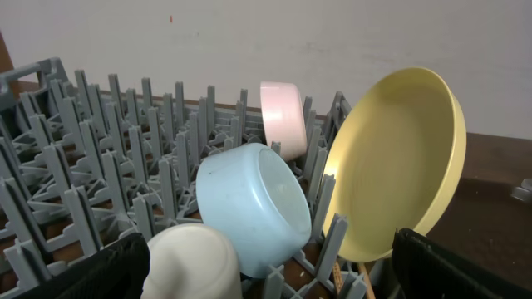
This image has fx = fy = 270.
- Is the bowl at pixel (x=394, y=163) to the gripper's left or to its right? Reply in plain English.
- The bowl at pixel (x=394, y=163) is positioned to the gripper's right.
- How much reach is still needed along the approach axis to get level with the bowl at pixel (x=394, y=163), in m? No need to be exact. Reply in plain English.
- The axial distance from the jaws to the bowl at pixel (x=394, y=163) is 0.15 metres.
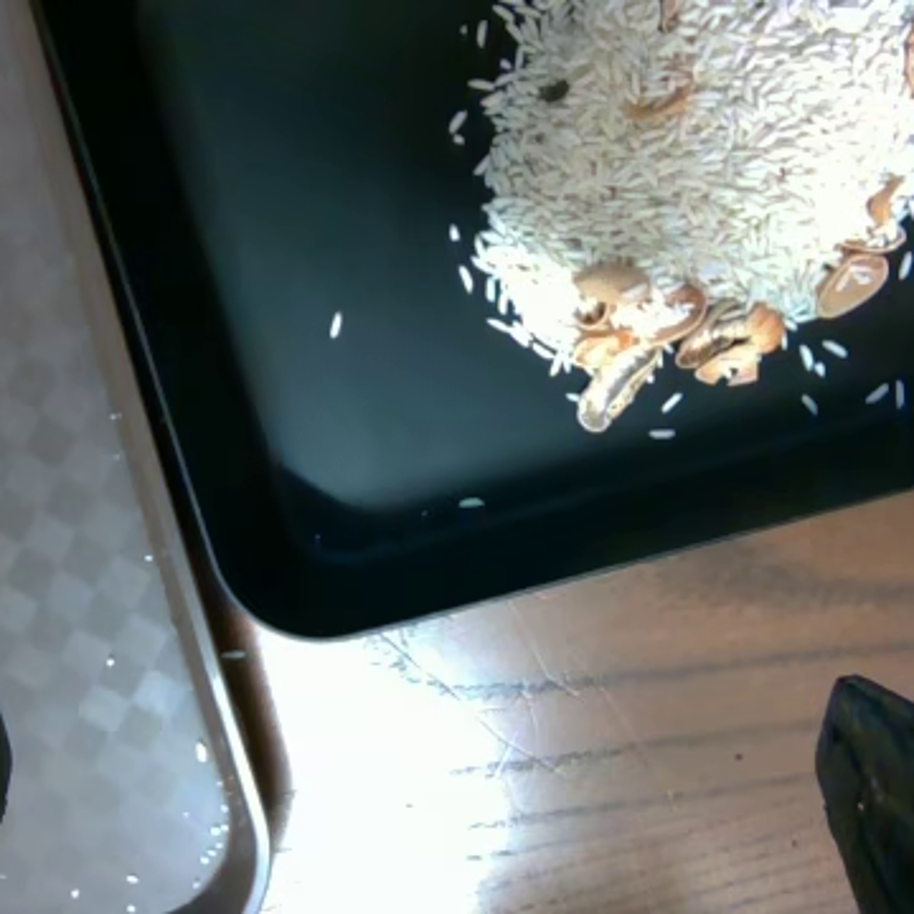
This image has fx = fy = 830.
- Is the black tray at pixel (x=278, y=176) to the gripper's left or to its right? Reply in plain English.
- The black tray at pixel (x=278, y=176) is positioned to the gripper's left.
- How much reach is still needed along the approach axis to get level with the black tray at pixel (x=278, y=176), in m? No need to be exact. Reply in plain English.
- The axial distance from the jaws to the black tray at pixel (x=278, y=176) is 0.16 metres.
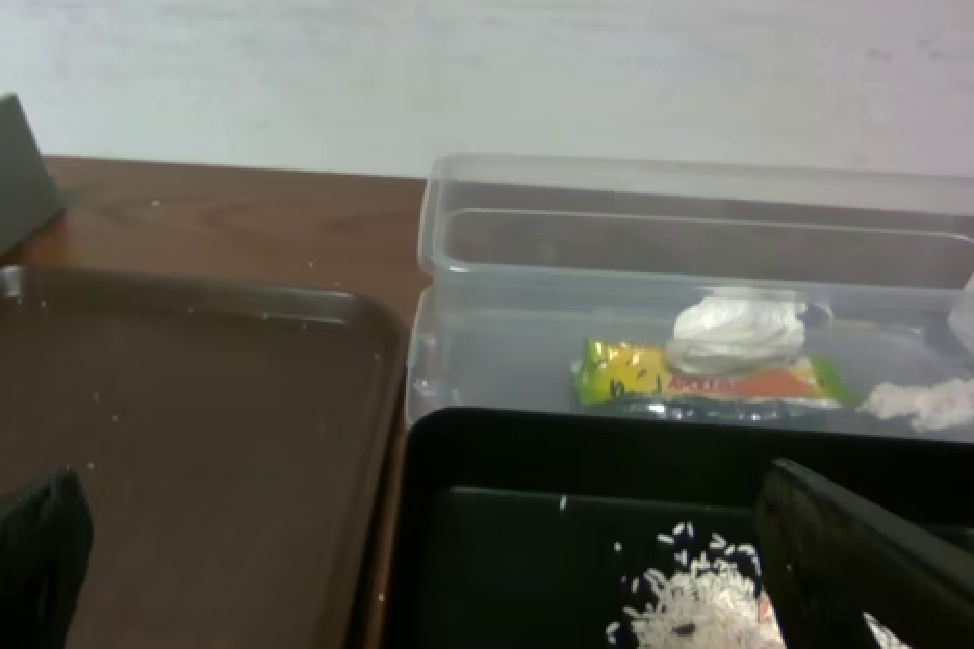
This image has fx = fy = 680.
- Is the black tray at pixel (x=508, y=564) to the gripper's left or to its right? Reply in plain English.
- The black tray at pixel (x=508, y=564) is positioned to the gripper's right.
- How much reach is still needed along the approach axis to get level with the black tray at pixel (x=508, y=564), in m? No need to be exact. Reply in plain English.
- The axial distance from the jaws to the black tray at pixel (x=508, y=564) is 0.13 metres.
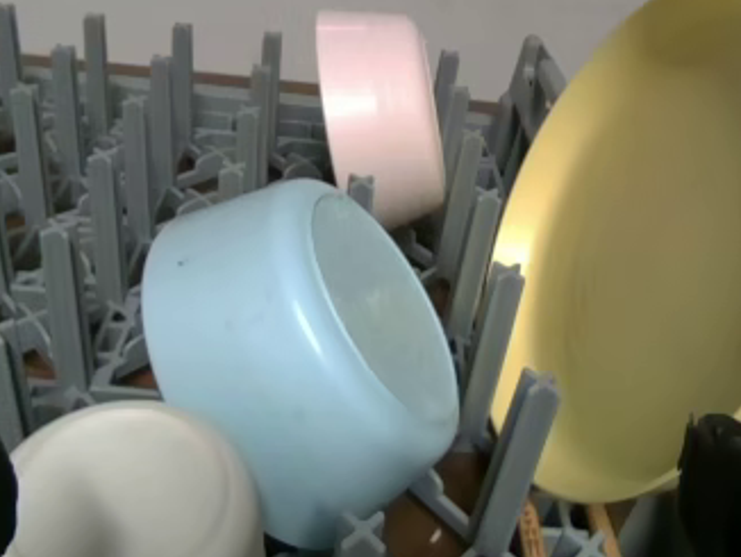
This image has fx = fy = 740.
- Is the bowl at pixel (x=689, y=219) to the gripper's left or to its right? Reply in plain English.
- The bowl at pixel (x=689, y=219) is positioned to the gripper's right.
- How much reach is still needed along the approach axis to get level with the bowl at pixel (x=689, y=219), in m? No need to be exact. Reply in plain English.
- The axial distance from the jaws to the bowl at pixel (x=689, y=219) is 0.15 metres.
